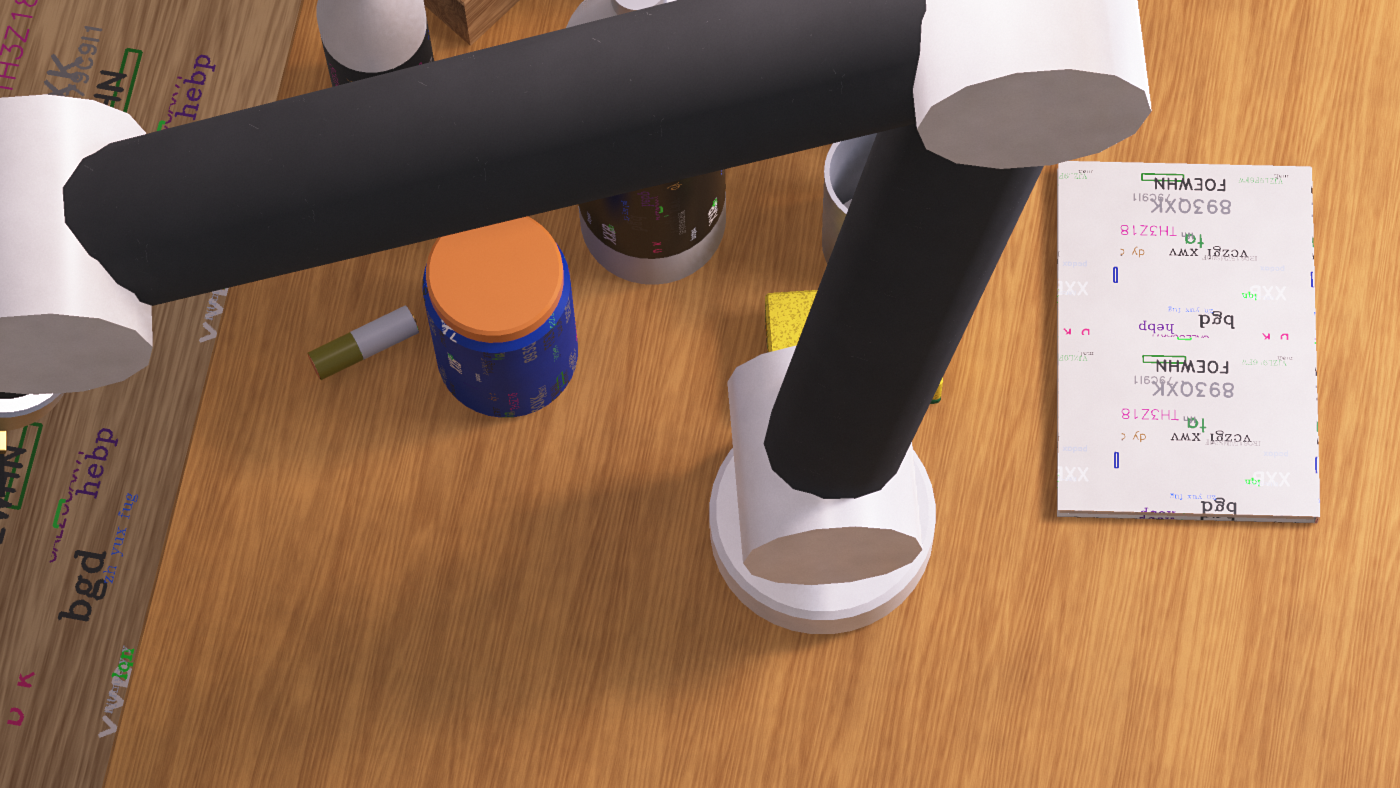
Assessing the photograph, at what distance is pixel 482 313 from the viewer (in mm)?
2279

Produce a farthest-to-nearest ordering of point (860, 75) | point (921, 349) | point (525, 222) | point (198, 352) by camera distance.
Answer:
point (198, 352)
point (525, 222)
point (921, 349)
point (860, 75)

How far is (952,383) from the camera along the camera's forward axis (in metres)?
2.40

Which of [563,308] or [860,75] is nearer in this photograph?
[860,75]

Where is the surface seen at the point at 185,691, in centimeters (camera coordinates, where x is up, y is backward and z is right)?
(-17.1, -233.9, -29.6)

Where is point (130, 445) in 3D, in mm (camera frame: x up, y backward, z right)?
(-39, -3068, -430)

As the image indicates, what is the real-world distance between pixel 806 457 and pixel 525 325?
203mm

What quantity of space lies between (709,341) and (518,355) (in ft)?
0.51

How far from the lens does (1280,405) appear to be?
2378mm

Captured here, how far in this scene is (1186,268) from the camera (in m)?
2.41

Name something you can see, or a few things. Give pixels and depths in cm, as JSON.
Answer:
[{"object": "book", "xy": [1186, 342], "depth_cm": 239.3}]

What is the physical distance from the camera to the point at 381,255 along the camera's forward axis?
95.83 inches

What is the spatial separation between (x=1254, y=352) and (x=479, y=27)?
1.668ft

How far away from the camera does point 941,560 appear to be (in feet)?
7.75

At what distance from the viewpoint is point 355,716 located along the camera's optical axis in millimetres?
2332

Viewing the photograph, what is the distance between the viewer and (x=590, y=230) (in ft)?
7.86

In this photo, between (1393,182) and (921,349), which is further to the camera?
(1393,182)

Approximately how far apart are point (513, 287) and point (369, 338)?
146mm
